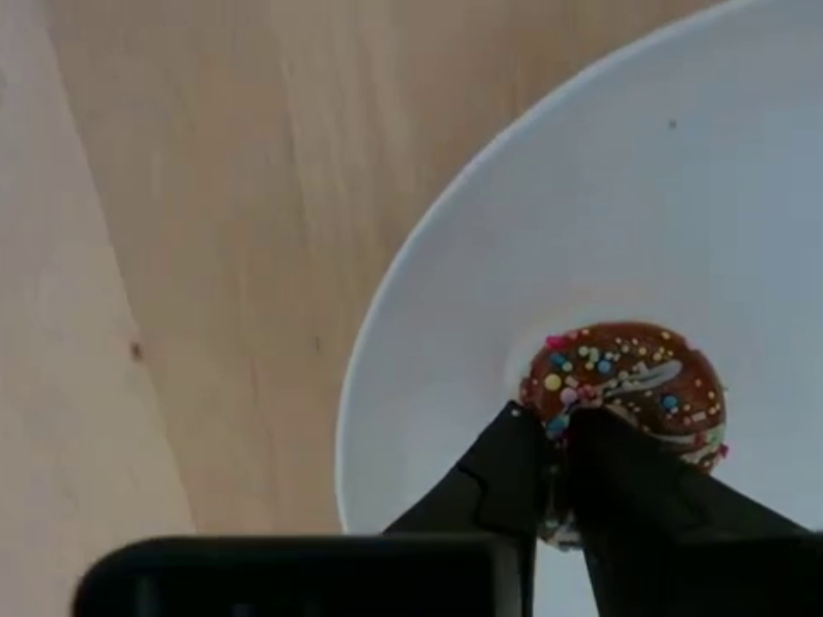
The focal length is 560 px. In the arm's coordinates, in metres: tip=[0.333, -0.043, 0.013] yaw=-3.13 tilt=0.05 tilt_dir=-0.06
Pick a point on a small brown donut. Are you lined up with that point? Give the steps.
Small brown donut: at (630, 386)
Going straight down, the gripper lands at: (544, 372)
Gap right in the image ≈ 0.015 m
Gap up in the image ≈ 0.009 m (as if seen from straight overhead; perspective puts the point's pixel below the landing spot)
Image right, in the arm's axes = (cos(yaw), sin(yaw)) = (cos(-3.13), sin(-3.13)) = (-1.000, -0.012)
Image up, in the arm's axes = (-sin(yaw), cos(yaw)) = (0.012, -1.000)
Move = gap right × image right + gap up × image up = 0.015 × (-1.000, -0.012) + 0.009 × (0.012, -1.000) = (-0.015, -0.009) m
New position = tip + move = (0.333, -0.043) + (-0.015, -0.009) = (0.318, -0.052) m
Length of the move = √((-0.015)² + (-0.009)²) = 0.017 m
Lined up (within 0.02 m)? 0.017 < 0.02, so yes
